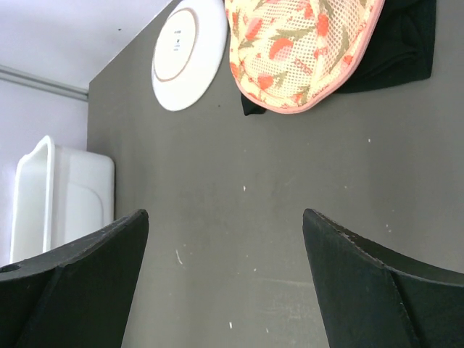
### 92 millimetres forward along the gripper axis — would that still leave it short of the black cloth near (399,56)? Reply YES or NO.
YES

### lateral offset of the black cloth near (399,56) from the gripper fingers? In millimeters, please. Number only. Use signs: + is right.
+149

